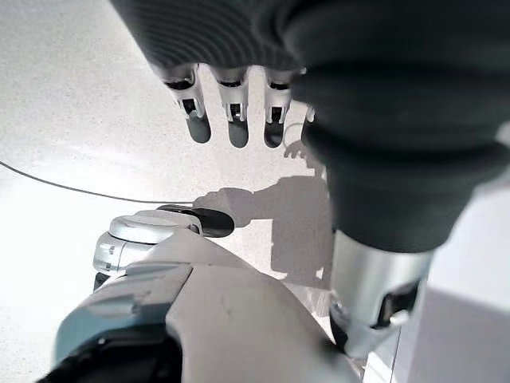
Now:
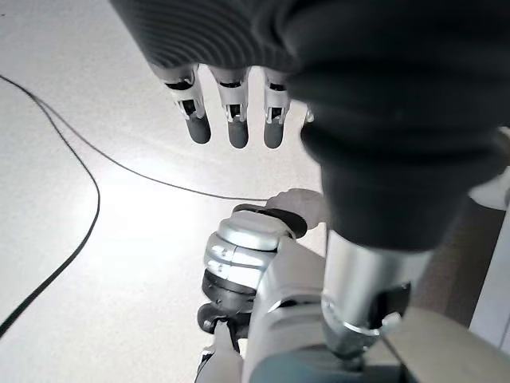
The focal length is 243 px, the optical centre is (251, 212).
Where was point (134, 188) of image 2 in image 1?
[36, 195]
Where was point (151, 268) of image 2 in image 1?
[63, 283]
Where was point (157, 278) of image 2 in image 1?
[71, 294]
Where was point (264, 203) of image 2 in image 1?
[192, 204]
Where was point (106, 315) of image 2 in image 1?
[10, 342]
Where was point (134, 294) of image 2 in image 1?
[43, 315]
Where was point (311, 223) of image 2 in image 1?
[240, 221]
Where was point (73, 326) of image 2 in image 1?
out of view
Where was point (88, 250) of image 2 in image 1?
out of view
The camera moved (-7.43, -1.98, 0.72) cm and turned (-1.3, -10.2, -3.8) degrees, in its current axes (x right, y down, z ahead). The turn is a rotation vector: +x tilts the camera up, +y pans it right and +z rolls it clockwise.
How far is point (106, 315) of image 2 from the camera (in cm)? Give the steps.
Same point in image 1: (10, 342)
Lens distortion: small
Without the rotation = (10, 342) rotated by (1.3, 10.2, 3.8) degrees = (79, 305)
Disparity in x = 79 - 106 = -27 px
Pixels from centre = 79 - 251 = -172 px
Depth = (focal length × move right - pixels from centre × move ahead) / disparity = (243 × (-7.43) - (-172) × 0.72) / (-27) = (-1805.49 - (-123.84)) / (-27) = -1681.65 / (-27) = 62.3 cm
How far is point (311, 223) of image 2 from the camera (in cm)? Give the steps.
Same point in image 1: (240, 221)
Lens distortion: small
Without the rotation = (240, 221) rotated by (1.3, 10.2, 3.8) degrees = (283, 216)
Disparity in x = 283 - 311 = -28 px
Pixels from centre = 283 - 251 = 32 px
Depth = (focal length × move right - pixels from centre × move ahead) / disparity = (243 × (-7.43) - 32 × 0.72) / (-28) = (-1805.49 - 23.04) / (-28) = -1828.53 / (-28) = 65.3 cm
